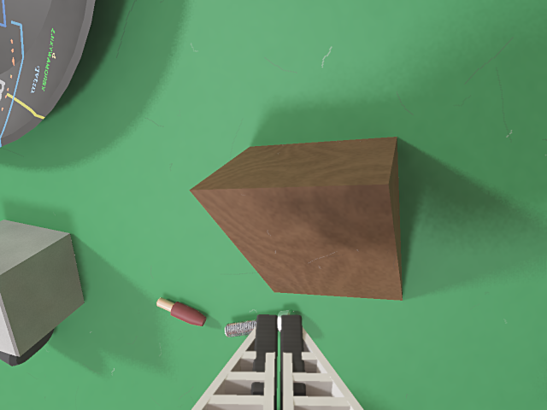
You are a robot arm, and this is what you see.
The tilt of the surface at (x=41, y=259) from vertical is 0°.
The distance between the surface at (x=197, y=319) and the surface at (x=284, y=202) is 13.0 centimetres.
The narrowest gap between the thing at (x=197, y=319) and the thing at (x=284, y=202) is 4.8 centimetres.
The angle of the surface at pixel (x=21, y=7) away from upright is 90°.
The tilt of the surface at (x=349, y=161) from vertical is 0°.
